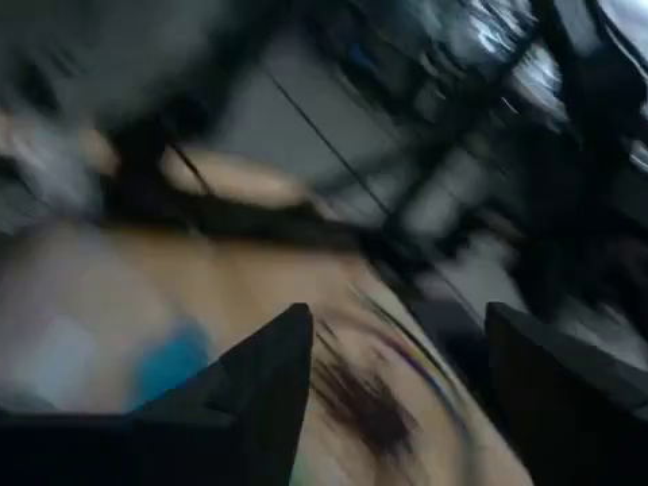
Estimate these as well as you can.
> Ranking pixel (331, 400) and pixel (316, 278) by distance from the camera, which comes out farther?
pixel (316, 278)
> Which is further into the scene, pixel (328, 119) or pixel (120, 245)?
pixel (328, 119)
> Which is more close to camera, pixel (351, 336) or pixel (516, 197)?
pixel (516, 197)
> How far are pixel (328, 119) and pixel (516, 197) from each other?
307.3 centimeters
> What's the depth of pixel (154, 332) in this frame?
33.5 centimeters
